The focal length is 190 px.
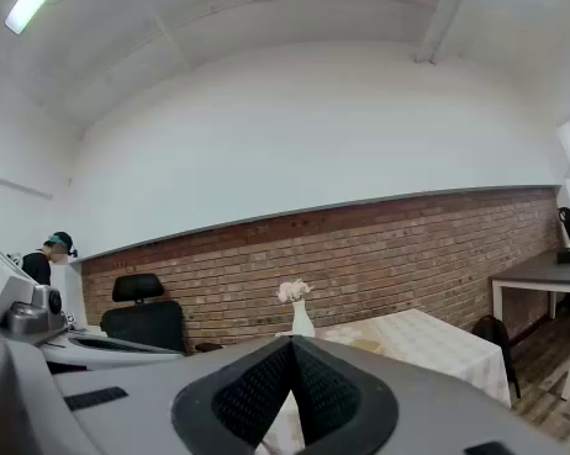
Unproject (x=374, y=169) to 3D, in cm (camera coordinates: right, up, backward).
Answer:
(54.9, 36.7, -107.0)

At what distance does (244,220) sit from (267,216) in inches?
5.36

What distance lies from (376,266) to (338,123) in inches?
38.39

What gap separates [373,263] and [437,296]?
53.7 cm

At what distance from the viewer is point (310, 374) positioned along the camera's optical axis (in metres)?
0.08

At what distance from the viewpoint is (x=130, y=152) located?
1280 mm

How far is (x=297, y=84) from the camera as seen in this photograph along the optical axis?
1236mm

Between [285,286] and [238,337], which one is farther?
[238,337]

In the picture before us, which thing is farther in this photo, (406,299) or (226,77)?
(226,77)

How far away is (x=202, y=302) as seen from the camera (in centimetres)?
116.7

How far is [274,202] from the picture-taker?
1.09 metres

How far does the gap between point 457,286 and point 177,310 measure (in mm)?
1995

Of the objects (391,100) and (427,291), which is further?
(391,100)

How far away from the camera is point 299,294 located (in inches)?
30.11

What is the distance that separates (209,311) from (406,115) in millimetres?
1993

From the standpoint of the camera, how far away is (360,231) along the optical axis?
44.88 inches

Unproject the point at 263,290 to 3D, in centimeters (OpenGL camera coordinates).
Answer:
(-14.0, -40.0, -113.8)

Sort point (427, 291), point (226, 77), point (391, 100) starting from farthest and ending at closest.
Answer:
point (226, 77), point (391, 100), point (427, 291)

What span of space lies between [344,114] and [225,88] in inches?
36.91

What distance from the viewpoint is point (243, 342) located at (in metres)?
1.08

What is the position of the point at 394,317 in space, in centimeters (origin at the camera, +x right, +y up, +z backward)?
(57.5, -46.6, -82.0)

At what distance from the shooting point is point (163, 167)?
121.4 centimetres

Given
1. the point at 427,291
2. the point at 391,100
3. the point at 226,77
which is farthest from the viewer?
the point at 226,77
